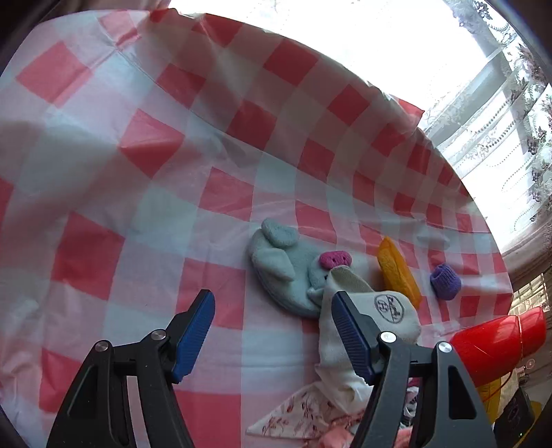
The grey drawstring pouch at pixel column 386, row 310 lies at roughly 6.0 inches from the camera.
Measured from the camera, the farther of the surface at column 215, row 379 and the pale blue sock at pixel column 279, row 272 is the pale blue sock at pixel column 279, row 272.
From where the picture was taken, the red-and-white checked tablecloth at pixel column 145, row 193 is about 6.2 inches away.
The real-world distance between the red-and-white checked tablecloth at pixel column 145, row 193 and the floral cloth at pixel column 297, row 417 is approximately 9.1 inches.
Measured point to point, the pale blue sock at pixel column 279, row 272 and the grey drawstring pouch at pixel column 386, row 310 are 3.9 inches apart.
The camera sees the floral cloth at pixel column 297, row 417 at a depth of 5.2 inches.
